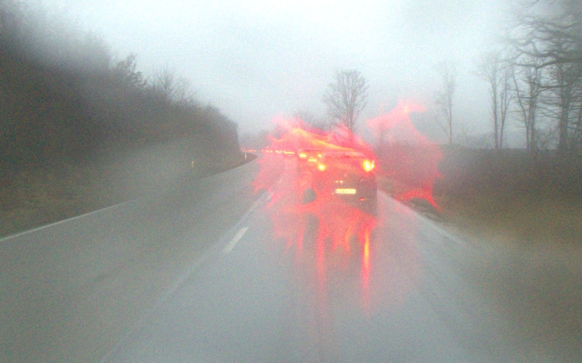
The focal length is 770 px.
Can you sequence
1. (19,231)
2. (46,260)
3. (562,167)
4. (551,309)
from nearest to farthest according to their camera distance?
1. (551,309)
2. (46,260)
3. (19,231)
4. (562,167)

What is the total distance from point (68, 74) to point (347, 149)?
17207mm

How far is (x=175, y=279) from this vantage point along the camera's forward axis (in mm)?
9203

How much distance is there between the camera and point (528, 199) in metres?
27.7

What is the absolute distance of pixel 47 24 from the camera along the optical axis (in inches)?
1356

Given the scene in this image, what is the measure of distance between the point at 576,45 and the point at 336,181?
9.99m

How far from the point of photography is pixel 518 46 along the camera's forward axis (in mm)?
27894

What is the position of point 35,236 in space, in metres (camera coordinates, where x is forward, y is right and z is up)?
(14.02, -4.52, -0.93)

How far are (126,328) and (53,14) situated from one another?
29.8 metres

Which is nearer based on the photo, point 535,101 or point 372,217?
point 372,217

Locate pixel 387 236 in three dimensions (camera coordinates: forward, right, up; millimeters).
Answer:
(18460, 2316, -1259)

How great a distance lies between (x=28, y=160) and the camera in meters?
27.0

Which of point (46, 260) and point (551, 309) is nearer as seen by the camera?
point (551, 309)

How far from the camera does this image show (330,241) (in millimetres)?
18639

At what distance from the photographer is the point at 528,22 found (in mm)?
29201

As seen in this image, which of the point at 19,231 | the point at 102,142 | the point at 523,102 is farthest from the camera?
the point at 102,142

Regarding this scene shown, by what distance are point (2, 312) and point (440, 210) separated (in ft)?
44.3

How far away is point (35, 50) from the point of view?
27.7 metres

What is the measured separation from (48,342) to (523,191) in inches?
944

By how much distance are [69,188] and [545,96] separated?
16627 mm

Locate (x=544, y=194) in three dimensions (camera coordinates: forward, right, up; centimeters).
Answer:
(2724, 906, -45)

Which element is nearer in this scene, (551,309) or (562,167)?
(551,309)

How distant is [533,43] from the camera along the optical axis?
28.5 metres
